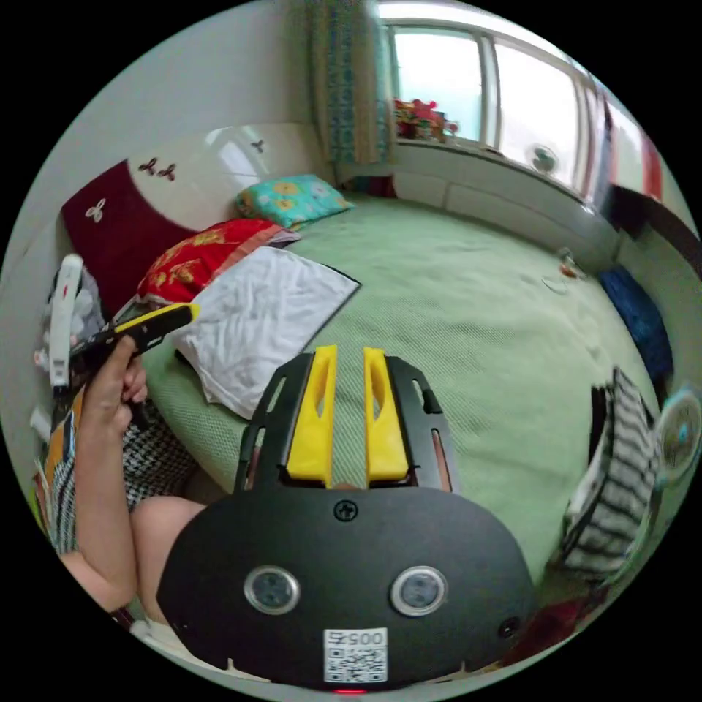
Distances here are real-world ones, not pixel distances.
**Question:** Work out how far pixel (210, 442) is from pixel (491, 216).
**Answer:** Roughly 205.4 centimeters.

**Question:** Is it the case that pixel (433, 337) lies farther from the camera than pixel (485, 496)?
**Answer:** Yep.

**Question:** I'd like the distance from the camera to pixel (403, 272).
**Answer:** Roughly 67.7 centimeters.

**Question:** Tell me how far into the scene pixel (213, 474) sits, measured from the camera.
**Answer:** Roughly 32.5 centimeters.

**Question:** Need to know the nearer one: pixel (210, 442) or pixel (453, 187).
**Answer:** Pixel (210, 442).

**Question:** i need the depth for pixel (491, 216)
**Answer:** Roughly 116.9 centimeters.

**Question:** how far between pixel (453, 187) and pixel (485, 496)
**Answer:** Roughly 192.3 centimeters.

